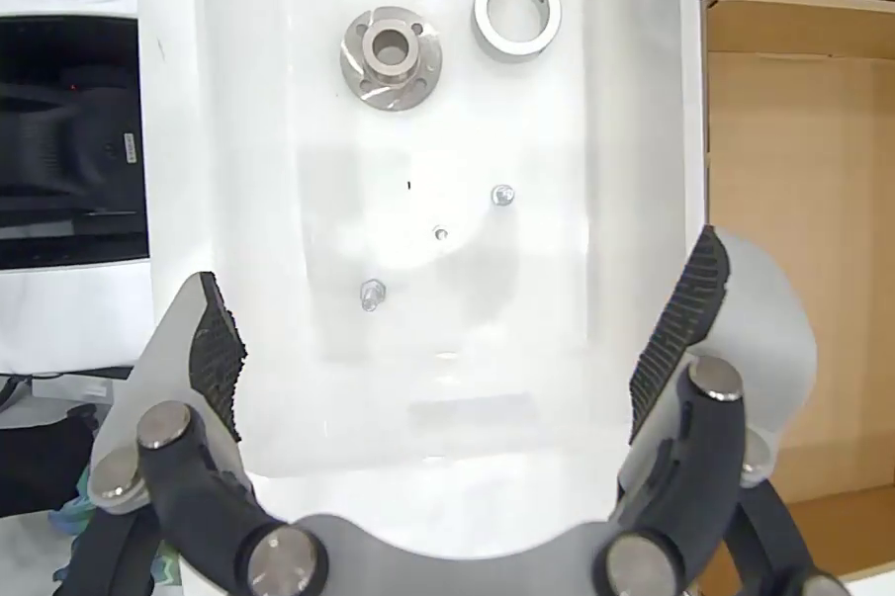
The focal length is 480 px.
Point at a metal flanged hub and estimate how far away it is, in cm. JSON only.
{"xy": [392, 50], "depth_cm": 25.9}
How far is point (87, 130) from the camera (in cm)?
64.1
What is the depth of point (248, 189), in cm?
27.1
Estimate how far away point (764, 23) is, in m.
0.247
